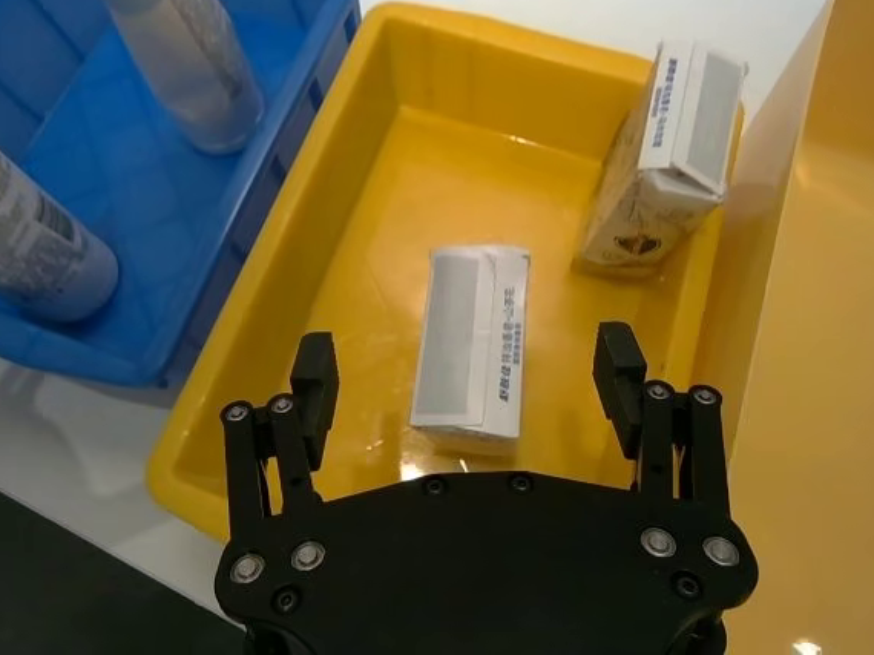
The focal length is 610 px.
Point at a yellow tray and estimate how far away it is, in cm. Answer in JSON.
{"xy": [465, 129], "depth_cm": 33.1}
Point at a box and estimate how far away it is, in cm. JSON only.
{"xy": [663, 183], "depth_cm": 21.3}
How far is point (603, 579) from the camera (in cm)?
10.2
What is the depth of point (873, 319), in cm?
29.8
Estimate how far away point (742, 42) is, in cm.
35.3
